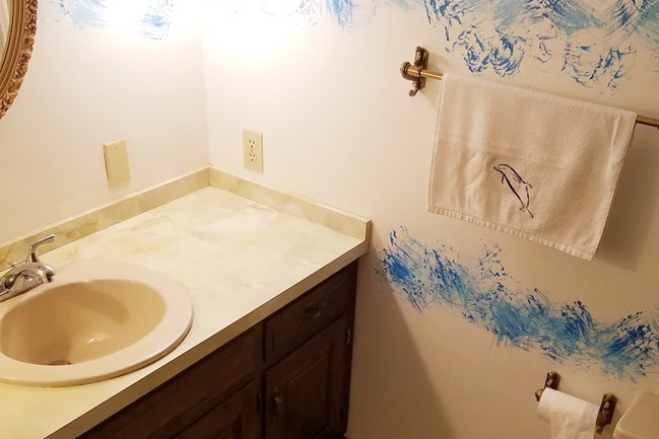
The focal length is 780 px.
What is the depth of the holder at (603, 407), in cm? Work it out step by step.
Endpoints: (544, 380), (613, 418)
True span ≈ 18.7 cm
Span in pixels = √((613 − 544)² + (418 − 380)²) = 79 px
Distance from the camera = focal length × true span ÷ span in pixels = 780 × 18.7 ÷ 79 = 184.6 cm
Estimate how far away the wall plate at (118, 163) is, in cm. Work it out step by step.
Endpoints: (113, 141), (119, 186)
True span ≈ 11.7 cm
Span in pixels = √((119 − 113)² + (186 − 141)²) = 45 px
Distance from the camera = focal length × true span ÷ span in pixels = 780 × 11.7 ÷ 45 = 202.8 cm
